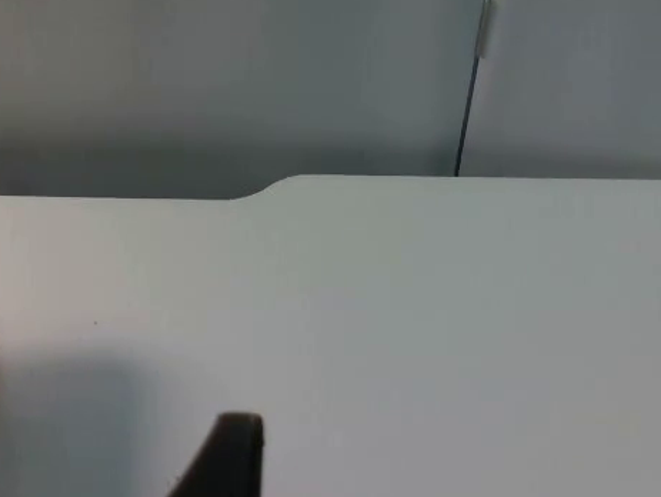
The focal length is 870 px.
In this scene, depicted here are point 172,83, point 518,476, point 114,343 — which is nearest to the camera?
point 518,476

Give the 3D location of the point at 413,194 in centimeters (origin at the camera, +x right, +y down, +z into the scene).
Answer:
(6.3, -4.1, 66.8)

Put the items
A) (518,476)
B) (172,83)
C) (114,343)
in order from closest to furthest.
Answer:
(518,476)
(114,343)
(172,83)

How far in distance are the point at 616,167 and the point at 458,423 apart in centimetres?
29.0

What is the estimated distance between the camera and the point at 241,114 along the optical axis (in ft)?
2.184

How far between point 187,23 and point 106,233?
163 millimetres

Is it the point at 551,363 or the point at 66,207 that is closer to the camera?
the point at 551,363

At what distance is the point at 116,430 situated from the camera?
0.517 metres

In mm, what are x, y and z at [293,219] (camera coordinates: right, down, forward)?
(-28, -22, 648)

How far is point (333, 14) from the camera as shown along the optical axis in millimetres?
601

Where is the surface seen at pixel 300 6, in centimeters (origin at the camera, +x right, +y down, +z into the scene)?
(-2.1, -16.6, 59.6)

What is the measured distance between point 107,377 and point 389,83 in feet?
0.955

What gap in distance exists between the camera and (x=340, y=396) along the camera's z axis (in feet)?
1.764

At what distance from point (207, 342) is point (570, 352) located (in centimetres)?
23.3

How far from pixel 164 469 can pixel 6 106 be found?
322 millimetres

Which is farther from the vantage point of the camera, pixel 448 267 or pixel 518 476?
pixel 448 267

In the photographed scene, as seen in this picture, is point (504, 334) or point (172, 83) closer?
point (504, 334)

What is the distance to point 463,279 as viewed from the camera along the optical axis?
0.608m

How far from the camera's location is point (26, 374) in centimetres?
54.5

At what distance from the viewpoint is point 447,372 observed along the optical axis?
55.2cm

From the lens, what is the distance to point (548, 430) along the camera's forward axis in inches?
20.65

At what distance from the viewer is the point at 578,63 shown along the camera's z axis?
633 mm

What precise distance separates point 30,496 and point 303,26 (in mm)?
351
